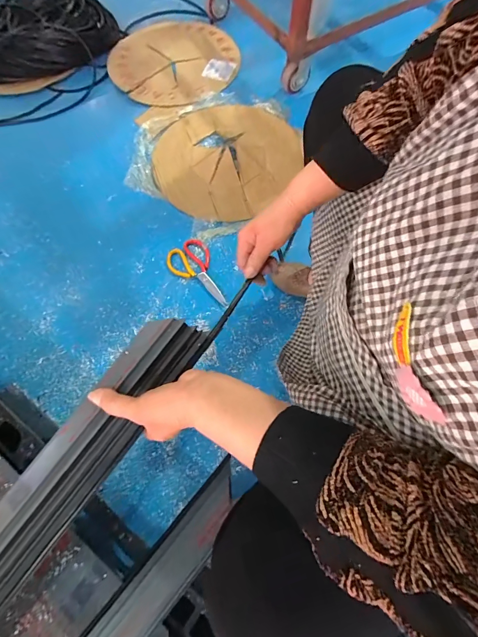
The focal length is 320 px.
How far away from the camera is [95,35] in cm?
113.9

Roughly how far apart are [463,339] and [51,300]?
89.6 cm

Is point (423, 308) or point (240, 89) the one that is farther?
point (240, 89)

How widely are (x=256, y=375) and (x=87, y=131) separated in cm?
96.4

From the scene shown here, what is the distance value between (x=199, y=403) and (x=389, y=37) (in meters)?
1.50

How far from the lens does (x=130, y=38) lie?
1.19 meters

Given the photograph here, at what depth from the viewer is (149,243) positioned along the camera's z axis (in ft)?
2.90

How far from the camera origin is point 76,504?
36.4 cm

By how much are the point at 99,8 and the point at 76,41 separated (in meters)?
0.18

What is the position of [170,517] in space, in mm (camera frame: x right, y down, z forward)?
(-136, 394, 631)

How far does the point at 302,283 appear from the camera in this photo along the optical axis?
753 mm

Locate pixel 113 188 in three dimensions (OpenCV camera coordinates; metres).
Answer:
(-0.378, -0.392, 0.960)

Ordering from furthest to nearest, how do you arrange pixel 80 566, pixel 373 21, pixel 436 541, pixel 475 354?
pixel 373 21 > pixel 80 566 > pixel 436 541 > pixel 475 354

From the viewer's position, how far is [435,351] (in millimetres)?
167

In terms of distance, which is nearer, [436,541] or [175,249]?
[436,541]

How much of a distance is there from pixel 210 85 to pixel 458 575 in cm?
134.8

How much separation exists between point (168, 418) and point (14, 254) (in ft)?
2.71

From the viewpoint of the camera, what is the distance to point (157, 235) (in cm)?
89.4

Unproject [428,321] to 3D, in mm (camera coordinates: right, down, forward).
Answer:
(107, 1, 179)

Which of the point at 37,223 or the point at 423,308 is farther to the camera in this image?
the point at 37,223

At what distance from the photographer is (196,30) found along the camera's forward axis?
122.0 centimetres

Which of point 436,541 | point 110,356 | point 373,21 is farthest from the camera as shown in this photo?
point 373,21

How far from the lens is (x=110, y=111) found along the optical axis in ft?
3.54
